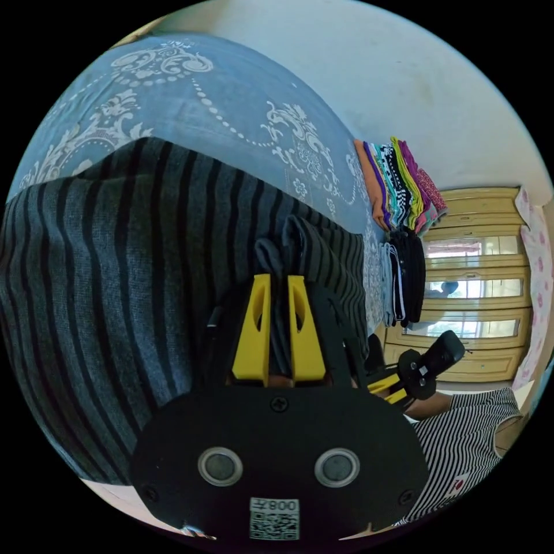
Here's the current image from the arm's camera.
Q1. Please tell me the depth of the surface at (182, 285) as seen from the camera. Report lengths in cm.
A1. 13.5

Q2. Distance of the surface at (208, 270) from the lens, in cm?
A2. 16.0

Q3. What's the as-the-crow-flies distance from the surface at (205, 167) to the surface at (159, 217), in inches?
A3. 3.1

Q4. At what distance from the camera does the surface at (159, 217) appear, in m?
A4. 0.125

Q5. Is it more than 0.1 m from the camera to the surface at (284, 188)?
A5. Yep.

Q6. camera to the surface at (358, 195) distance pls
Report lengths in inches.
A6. 22.9

